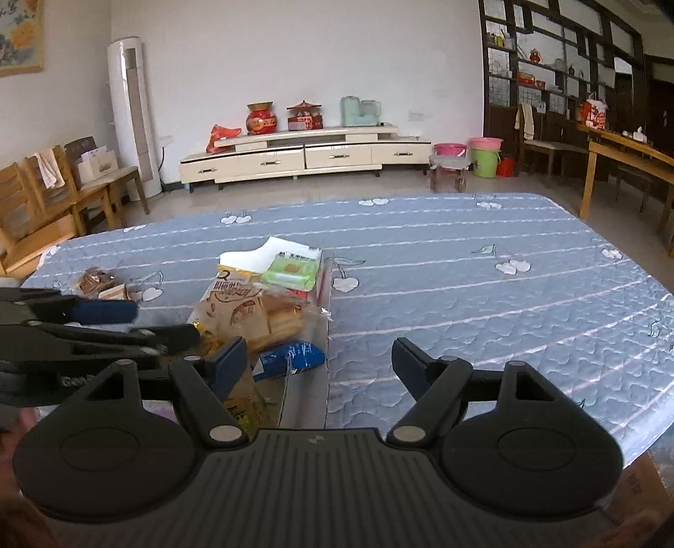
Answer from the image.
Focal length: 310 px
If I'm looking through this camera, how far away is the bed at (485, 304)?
35.8 centimeters.
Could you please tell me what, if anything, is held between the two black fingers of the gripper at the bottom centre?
Nothing is held between the two open fingers of that gripper.
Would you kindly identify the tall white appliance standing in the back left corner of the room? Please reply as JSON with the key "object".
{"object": "air conditioner"}
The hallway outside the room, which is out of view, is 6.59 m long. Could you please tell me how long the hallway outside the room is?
The hallway outside the room is 6.59 m long.
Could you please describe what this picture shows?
The picture shows a room seen from a black gripper, with a box of packaged snacks on a blue-grey quilted surface and wooden furniture, a low cabinet and shelves around it.
